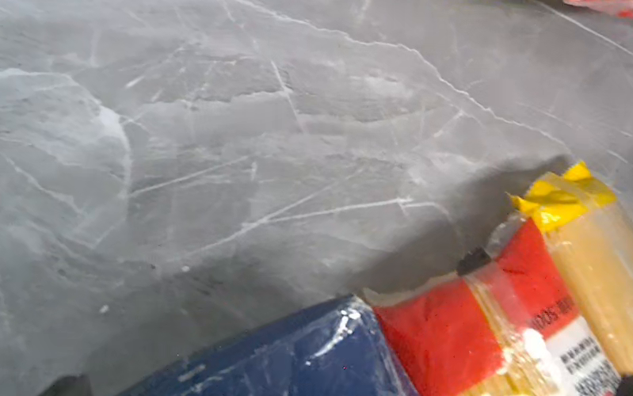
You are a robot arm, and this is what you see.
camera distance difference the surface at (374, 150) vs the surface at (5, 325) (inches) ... 2
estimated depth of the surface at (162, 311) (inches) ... 11
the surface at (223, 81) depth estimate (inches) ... 13
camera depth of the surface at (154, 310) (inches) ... 11
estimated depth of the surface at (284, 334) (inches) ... 9
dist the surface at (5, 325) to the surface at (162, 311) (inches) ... 3
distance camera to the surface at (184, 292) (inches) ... 11
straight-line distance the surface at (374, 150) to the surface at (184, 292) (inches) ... 5
